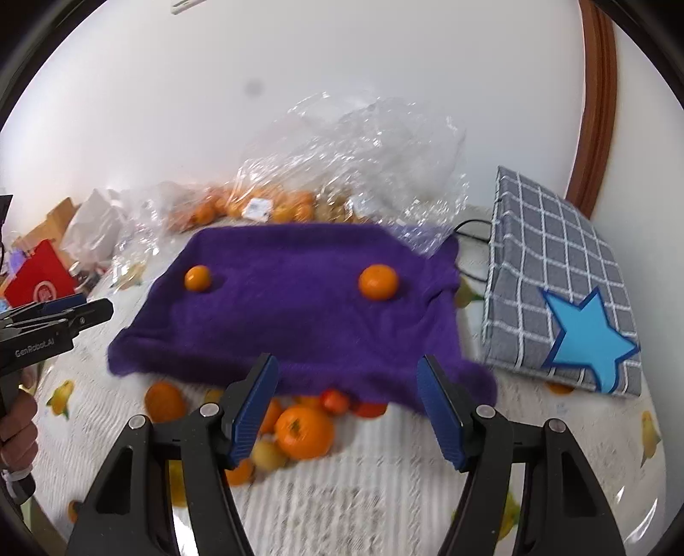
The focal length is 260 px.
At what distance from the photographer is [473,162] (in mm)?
422

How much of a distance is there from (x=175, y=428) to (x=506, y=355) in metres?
0.241

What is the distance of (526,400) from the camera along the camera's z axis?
0.184 meters

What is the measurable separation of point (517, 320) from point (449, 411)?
0.208 meters

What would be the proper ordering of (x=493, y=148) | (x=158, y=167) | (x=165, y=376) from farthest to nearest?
(x=158, y=167), (x=493, y=148), (x=165, y=376)

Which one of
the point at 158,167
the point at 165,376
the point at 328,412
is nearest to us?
the point at 328,412

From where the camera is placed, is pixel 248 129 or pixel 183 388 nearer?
pixel 183 388

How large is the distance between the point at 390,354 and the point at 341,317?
64 mm

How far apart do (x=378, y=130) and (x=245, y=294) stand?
234mm

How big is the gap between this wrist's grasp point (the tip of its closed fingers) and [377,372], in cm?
6.3

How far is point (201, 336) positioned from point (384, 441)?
20.9 centimetres

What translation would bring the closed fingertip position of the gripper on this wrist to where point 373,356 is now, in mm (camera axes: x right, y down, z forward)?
(23, 22, 99)

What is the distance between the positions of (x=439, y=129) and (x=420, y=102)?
0.206m

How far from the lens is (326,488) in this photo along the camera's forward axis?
0.152 meters

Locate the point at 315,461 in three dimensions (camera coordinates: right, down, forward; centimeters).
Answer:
(-2.3, 12.8, 16.8)

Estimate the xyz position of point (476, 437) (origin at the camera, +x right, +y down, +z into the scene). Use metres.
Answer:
(0.039, 0.044, 0.064)

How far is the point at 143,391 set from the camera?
0.658ft

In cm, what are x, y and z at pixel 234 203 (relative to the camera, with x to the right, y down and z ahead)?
(-20.4, -15.8, 42.9)

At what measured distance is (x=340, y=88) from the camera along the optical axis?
1.176ft

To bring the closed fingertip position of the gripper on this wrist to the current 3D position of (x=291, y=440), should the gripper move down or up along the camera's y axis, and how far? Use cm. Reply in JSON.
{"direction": "down", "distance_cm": 6.4}

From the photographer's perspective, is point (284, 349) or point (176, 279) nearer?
point (284, 349)

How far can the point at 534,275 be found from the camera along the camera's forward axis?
0.265m

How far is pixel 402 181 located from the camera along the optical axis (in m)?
0.319

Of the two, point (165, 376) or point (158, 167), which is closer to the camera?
point (165, 376)

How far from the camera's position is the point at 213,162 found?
45.9cm

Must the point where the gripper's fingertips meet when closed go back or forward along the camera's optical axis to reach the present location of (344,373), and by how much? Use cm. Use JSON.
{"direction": "forward", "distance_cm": 5.7}

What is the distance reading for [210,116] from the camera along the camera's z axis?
39.0 cm
